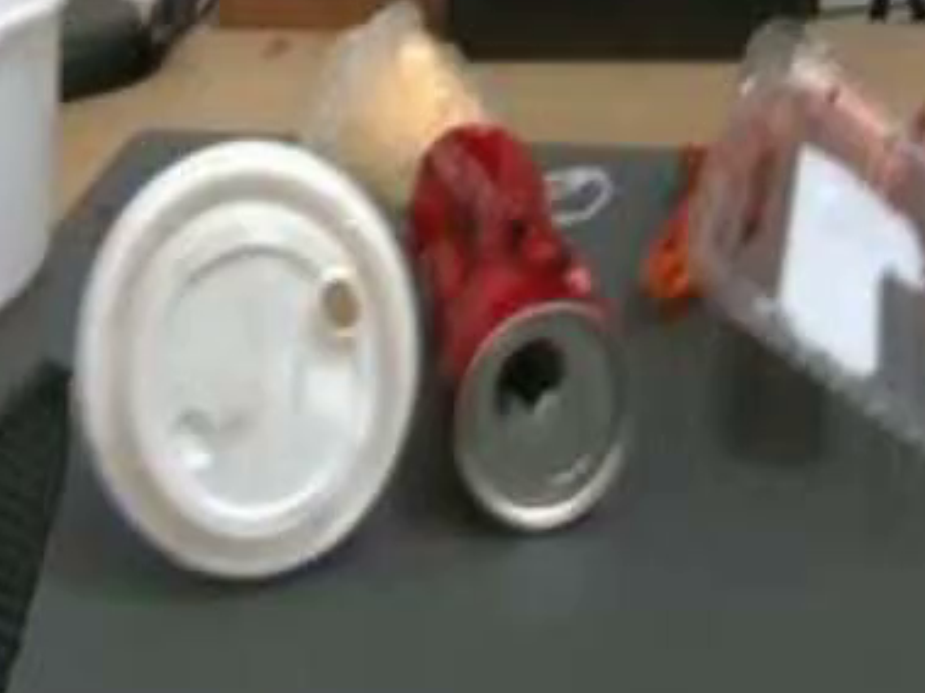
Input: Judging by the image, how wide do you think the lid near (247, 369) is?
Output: ~8.9 cm
